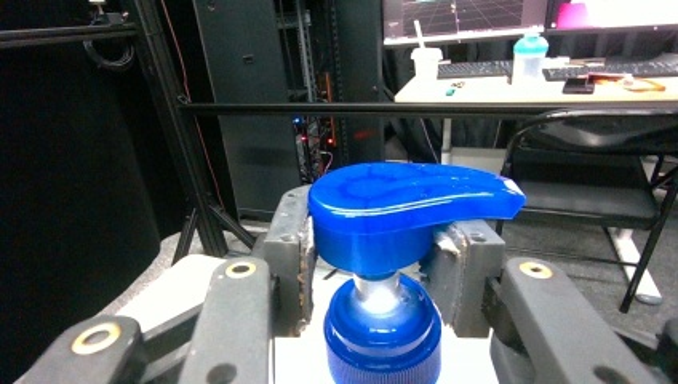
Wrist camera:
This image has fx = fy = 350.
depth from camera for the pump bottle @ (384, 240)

approx. 80 mm

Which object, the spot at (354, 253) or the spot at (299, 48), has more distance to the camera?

the spot at (299, 48)

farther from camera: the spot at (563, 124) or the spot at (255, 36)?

the spot at (255, 36)

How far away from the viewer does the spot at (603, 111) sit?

approx. 785 mm

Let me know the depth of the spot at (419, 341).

approx. 90 mm

